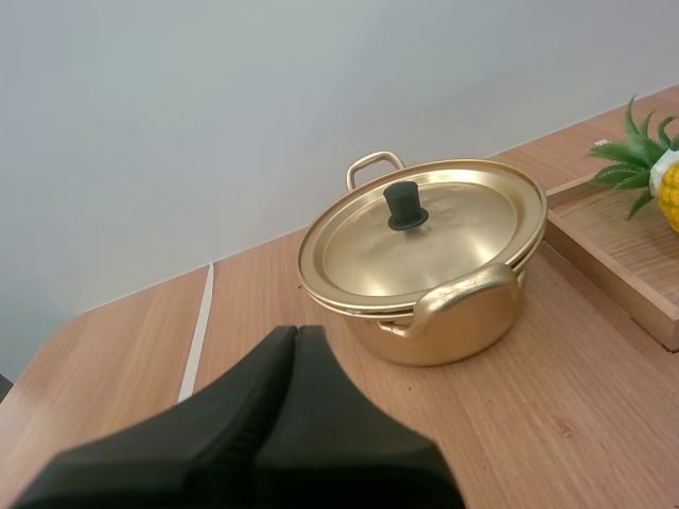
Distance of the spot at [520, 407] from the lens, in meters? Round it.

Around 0.23 meters.

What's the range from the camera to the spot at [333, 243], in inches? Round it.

Estimated at 12 inches.

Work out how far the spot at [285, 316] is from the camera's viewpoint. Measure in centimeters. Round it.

37 centimeters or so.

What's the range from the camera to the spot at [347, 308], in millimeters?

Depth: 239 millimeters.

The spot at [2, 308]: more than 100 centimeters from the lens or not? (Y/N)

N

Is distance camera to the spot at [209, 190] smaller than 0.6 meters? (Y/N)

Y

